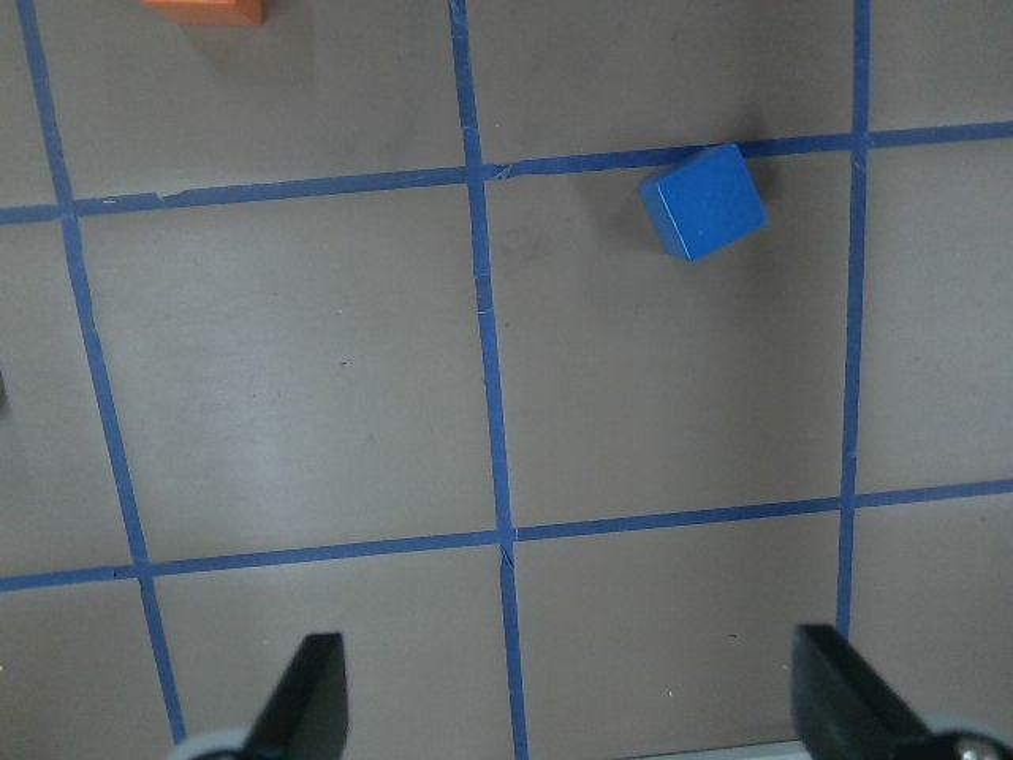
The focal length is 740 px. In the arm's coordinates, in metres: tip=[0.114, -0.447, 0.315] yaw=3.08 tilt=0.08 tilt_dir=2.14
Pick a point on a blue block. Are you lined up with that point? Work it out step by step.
Blue block: at (701, 201)
Spot straight below the gripper: (507, 386)
Offset right in the picture ≈ 0.107 m
Offset up in the picture ≈ 0.111 m
Picture right, in the arm's axes = (cos(yaw), sin(yaw)) = (cos(3.08), sin(3.08)) = (-0.998, 0.062)
Picture up, in the arm's axes = (-sin(yaw), cos(yaw)) = (-0.062, -0.998)
Move = offset right × picture right + offset up × picture up = 0.107 × (-0.998, 0.062) + 0.111 × (-0.062, -0.998) = (-0.114, -0.104) m
New position = tip + move = (0.114, -0.447) + (-0.114, -0.104) = (0.000, -0.551) m
Distance to move = √((-0.114)² + (-0.104)²) = 0.154 m
Lined up (within 0.02 m)? 0.154 ≥ 0.02, so no
